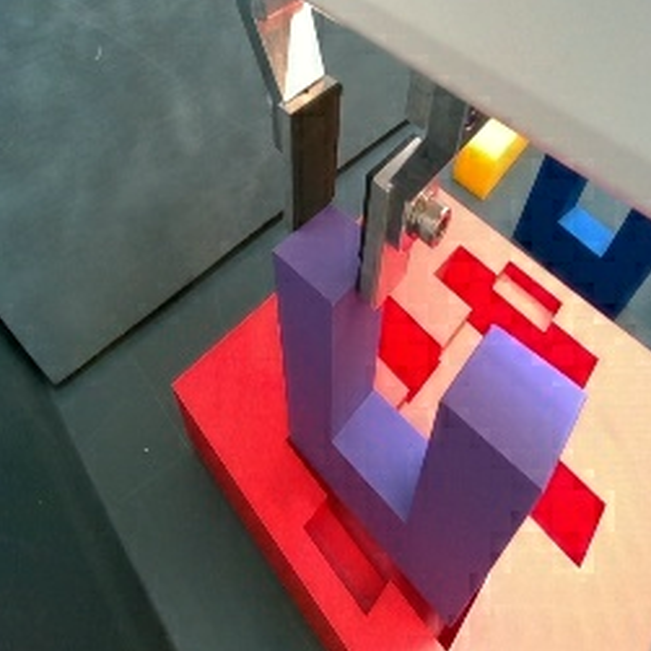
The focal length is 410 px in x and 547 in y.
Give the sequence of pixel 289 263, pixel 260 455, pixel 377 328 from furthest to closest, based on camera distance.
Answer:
pixel 260 455 → pixel 377 328 → pixel 289 263

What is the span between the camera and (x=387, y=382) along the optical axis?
23.6 cm

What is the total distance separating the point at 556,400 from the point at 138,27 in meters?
0.329

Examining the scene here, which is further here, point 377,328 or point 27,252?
point 27,252

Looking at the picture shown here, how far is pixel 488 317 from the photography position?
304mm

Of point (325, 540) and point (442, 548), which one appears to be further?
point (325, 540)

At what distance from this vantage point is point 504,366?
0.434ft

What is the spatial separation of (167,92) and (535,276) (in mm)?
292

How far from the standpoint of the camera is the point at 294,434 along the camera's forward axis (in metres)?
0.210

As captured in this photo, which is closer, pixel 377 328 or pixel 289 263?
pixel 289 263

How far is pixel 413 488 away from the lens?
0.603 feet

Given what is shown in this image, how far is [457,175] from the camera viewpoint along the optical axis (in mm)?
418

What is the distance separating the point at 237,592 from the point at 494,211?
34.1 cm

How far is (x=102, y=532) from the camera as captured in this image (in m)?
0.224

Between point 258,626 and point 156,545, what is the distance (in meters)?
0.070

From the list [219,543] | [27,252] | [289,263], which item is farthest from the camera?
[27,252]

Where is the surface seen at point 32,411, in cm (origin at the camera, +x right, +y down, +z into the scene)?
(-17.8, 3.9, 24.0)

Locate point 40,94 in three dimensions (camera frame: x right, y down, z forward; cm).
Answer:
(-19.1, -11.6, 26.5)

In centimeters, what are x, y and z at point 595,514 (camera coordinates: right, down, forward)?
(14.3, 7.5, 21.6)

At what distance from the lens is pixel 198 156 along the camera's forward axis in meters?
0.326

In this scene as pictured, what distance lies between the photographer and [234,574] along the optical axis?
9.08 inches

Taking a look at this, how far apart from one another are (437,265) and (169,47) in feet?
0.783

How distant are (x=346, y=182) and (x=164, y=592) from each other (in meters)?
0.310
